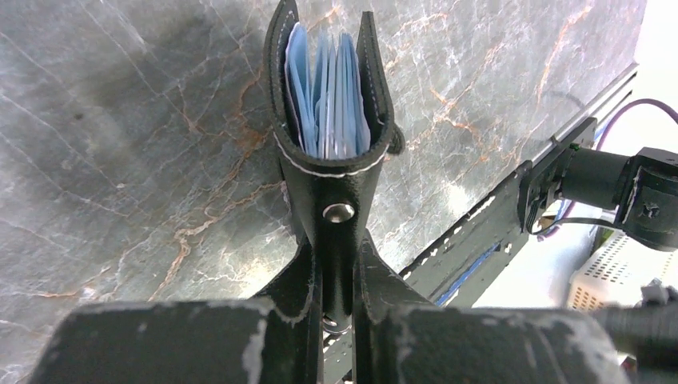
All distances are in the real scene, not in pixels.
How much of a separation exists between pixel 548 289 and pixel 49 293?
0.657m

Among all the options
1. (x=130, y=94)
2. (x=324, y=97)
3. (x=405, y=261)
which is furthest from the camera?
(x=405, y=261)

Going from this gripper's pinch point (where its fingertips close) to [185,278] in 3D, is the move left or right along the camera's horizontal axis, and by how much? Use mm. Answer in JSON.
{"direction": "left", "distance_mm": 63}

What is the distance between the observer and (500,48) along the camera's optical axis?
9.87 inches

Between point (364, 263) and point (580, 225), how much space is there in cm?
65.1

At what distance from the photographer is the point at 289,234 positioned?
0.169 m

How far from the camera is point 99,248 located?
0.116m

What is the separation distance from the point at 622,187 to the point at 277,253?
0.368 meters

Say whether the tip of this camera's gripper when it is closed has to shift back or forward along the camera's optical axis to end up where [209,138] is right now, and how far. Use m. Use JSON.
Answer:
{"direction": "back", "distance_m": 0.020}

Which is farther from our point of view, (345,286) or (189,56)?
(189,56)

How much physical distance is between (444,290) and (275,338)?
0.296 metres

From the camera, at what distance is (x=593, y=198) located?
37.6 centimetres

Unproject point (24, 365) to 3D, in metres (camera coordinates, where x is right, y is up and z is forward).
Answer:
(-0.104, -0.056, 0.111)

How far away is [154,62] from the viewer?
111 millimetres

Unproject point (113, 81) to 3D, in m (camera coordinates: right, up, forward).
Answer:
(-0.071, 0.034, 0.105)

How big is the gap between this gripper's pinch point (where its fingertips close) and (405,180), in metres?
0.086

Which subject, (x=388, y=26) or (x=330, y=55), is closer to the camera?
(x=330, y=55)

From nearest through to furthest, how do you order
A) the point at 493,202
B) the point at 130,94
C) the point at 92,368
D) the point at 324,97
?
the point at 92,368
the point at 324,97
the point at 130,94
the point at 493,202

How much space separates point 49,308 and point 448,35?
226mm

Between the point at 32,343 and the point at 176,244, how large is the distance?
0.051 m

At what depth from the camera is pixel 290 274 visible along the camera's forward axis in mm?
95

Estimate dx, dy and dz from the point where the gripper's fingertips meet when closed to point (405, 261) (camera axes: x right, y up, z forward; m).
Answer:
(0.046, -0.031, 0.100)

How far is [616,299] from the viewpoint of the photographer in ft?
1.954

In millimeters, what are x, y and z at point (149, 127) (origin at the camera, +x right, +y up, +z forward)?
(-66, 22, 115)

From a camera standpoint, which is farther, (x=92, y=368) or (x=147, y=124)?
(x=147, y=124)

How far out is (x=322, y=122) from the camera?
78 millimetres

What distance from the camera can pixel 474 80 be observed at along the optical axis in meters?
0.240
